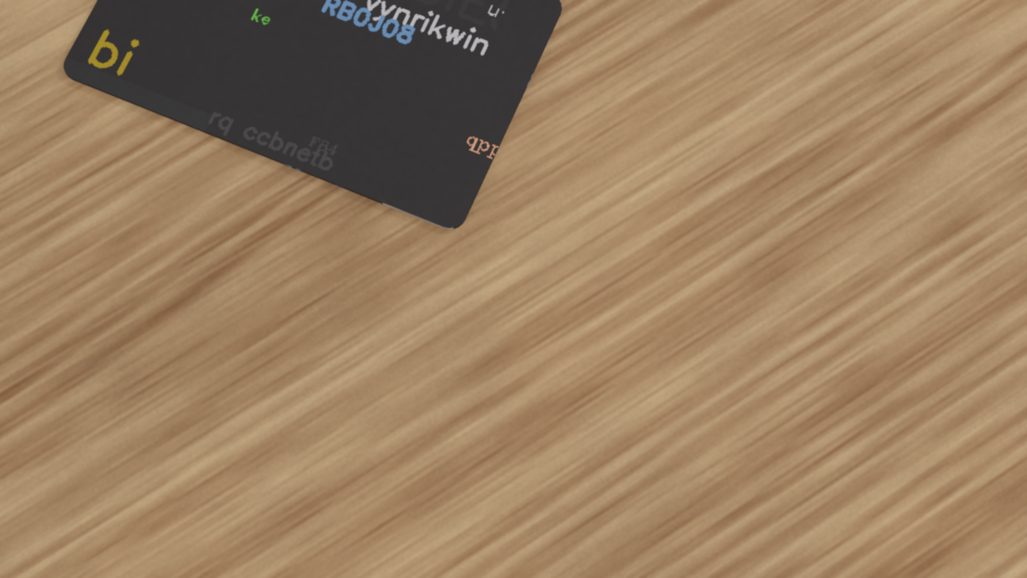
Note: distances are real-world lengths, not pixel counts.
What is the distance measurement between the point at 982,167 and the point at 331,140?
12.6 cm

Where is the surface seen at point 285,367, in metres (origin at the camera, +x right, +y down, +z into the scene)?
(-0.043, 0.015, 0.372)

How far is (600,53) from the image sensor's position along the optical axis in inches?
15.49

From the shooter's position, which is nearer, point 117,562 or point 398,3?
point 117,562

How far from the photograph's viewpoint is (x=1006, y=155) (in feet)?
1.267

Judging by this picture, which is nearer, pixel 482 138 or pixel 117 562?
pixel 117 562

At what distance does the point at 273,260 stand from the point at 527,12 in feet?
0.234

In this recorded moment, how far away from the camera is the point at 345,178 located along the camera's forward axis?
384mm

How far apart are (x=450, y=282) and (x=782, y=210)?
65mm

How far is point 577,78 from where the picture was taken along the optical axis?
39.2cm

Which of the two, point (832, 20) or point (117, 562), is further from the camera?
point (832, 20)

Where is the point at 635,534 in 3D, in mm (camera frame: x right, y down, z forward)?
(22, 45, 362)

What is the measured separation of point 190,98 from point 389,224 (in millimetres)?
47

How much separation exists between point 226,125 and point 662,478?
10.9 centimetres

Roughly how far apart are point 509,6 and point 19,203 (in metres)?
0.103

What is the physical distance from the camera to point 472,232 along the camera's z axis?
381 millimetres

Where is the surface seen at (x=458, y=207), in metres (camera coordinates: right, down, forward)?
(-0.011, -0.016, 0.382)

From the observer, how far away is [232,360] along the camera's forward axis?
14.67 inches

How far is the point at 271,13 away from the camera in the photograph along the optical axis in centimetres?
39.5

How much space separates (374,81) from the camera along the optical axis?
390mm

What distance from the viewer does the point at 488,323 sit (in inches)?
14.77
